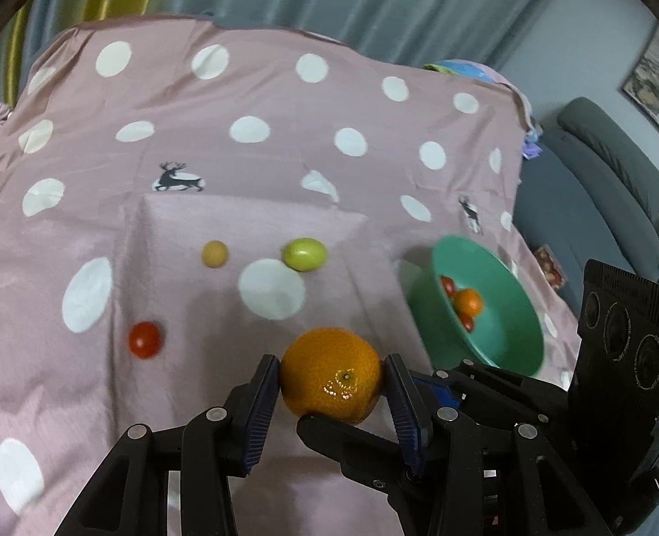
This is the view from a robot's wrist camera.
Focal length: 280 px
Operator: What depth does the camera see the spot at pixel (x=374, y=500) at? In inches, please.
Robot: From the lens, the spot at pixel (x=374, y=500) is about 6.4 inches away.
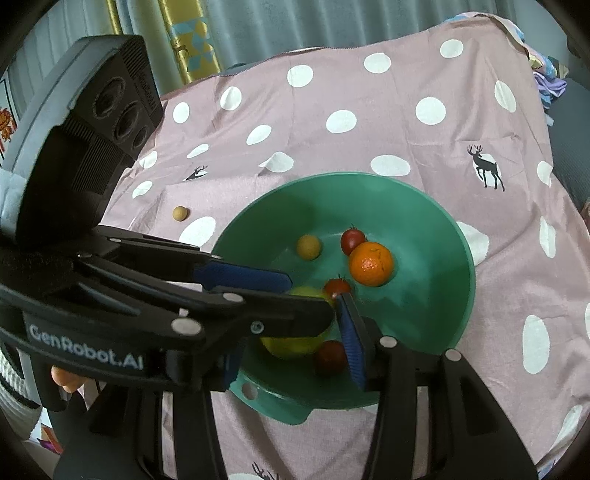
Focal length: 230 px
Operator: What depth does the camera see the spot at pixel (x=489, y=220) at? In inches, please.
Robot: From the lens, the spot at pixel (x=489, y=220) is about 9.4 inches away.
